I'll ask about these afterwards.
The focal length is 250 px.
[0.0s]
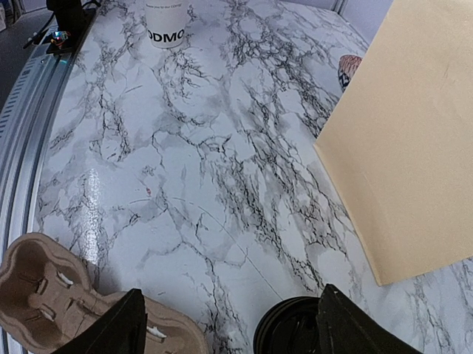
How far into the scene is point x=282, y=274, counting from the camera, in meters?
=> Point x=282, y=274 has a depth from the camera of 0.250 m.
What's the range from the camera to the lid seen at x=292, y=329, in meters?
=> The lid seen at x=292, y=329 lies at roughly 0.200 m from the camera.
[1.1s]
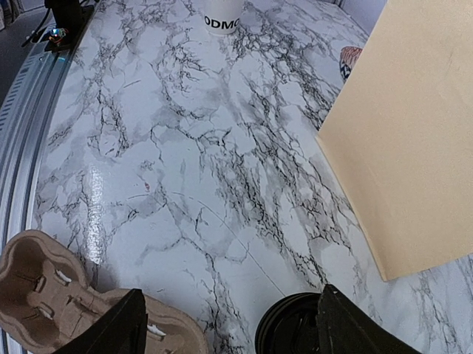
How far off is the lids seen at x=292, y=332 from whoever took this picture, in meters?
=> In this image, the depth of the lids seen at x=292, y=332 is roughly 0.195 m.
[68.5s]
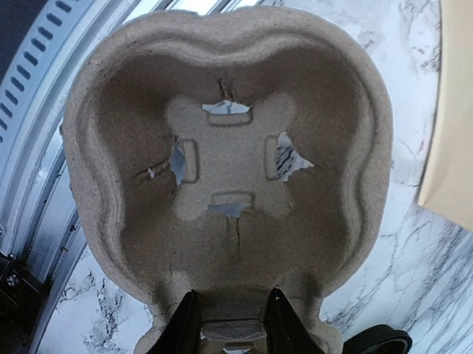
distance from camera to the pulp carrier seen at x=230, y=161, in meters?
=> The picture puts the pulp carrier seen at x=230, y=161 at a depth of 0.105 m.
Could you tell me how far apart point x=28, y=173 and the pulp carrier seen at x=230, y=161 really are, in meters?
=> The real-world distance between point x=28, y=173 and the pulp carrier seen at x=230, y=161 is approximately 0.148 m.
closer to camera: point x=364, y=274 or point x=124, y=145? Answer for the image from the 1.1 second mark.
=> In the comparison between point x=364, y=274 and point x=124, y=145, the closer to the camera is point x=364, y=274.
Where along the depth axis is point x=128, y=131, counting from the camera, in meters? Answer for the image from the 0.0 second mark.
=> Point x=128, y=131 sits 0.312 m from the camera.
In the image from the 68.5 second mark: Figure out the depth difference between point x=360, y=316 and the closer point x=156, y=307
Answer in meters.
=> From the camera, point x=360, y=316 is more distant than point x=156, y=307 by 0.098 m.
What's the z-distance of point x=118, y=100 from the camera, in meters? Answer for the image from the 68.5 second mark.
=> Measured from the camera, point x=118, y=100 is 0.074 m away.
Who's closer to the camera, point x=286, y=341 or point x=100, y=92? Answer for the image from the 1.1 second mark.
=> In the comparison between point x=286, y=341 and point x=100, y=92, the closer to the camera is point x=286, y=341.
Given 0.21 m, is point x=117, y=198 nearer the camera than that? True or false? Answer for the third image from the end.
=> false
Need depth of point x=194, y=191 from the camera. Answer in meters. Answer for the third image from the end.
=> The depth of point x=194, y=191 is 0.284 m.
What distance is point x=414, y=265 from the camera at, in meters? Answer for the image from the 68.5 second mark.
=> Along the camera's viewing axis, point x=414, y=265 is 0.172 m out.
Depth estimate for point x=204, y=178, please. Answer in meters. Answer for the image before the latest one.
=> The distance from the camera to point x=204, y=178 comes out to 0.284 m.
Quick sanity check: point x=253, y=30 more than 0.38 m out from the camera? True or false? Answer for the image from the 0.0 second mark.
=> true
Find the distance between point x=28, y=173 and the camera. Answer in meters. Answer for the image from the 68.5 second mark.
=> The depth of point x=28, y=173 is 0.142 m.
